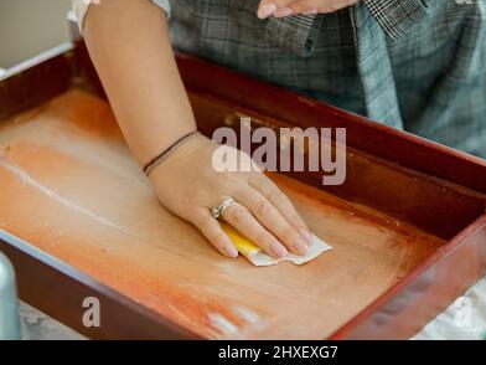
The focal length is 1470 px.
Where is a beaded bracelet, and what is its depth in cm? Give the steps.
Pixel: (167, 152)
Endpoints: (144, 171), (197, 130)
Apparent size = √((197 − 144)² + (171 − 130)²) = 67 px
Physical size ≈ 6.0 cm
Distance = focal length × physical size ÷ apparent size = 1470 × 6.0 ÷ 67 = 131.6 cm
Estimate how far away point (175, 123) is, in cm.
132.0
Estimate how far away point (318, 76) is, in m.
1.408
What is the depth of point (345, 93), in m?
1.425
